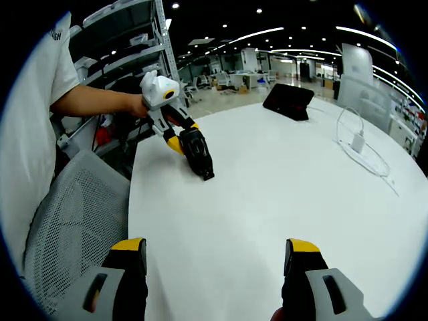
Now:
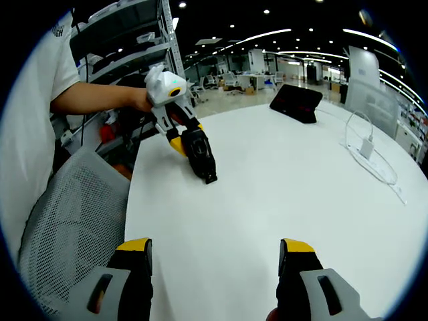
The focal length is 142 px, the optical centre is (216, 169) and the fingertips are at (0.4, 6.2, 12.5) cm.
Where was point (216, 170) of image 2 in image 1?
[213, 168]
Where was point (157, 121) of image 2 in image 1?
[154, 123]
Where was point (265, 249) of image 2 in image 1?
[263, 248]
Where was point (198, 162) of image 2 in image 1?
[196, 160]
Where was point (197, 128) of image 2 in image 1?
[194, 128]
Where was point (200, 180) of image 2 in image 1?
[198, 178]
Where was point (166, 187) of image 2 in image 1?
[164, 186]
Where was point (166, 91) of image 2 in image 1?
[160, 94]
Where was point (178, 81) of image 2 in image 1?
[171, 84]
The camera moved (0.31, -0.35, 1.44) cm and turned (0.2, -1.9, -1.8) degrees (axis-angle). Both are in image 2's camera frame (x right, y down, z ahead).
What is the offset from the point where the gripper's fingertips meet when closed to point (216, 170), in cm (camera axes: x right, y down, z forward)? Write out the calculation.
Same point in image 1: (213, 168)
Lens distortion: small
With the camera's turn undone = (213, 168) rotated by (-0.2, 1.9, 1.8) degrees = (218, 168)
Disparity in x = 218 − 216 = 2 px, too small to triangulate
Depth ≈ 28.5 cm
Right of the camera = (x − centre x) × depth / focal length = (216 − 216) × 28.5 / 142 = 0.0 cm
Down from the camera = (y − centre y) × depth / focal length = (170 − 169) × 28.5 / 142 = 0.2 cm
Offset = (right, down, depth) − fingertips = (0.0, 0.2, 28.5) − (0.4, 6.2, 12.5) = (-0.4, -6.0, 16.0) cm
Between the fingers? no
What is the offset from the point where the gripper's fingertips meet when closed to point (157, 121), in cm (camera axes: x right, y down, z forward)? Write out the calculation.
Same point in image 1: (154, 123)
Lens distortion: too large to triangulate
Depth ≈ 27.5 cm
Right of the camera ≈ -12.8 cm
Down from the camera ≈ -10.4 cm
Offset = (right, down, depth) − fingertips = (-12.8, -10.4, 27.5) − (0.4, 6.2, 12.5) = (-13.2, -16.6, 15.0) cm
Between the fingers? no
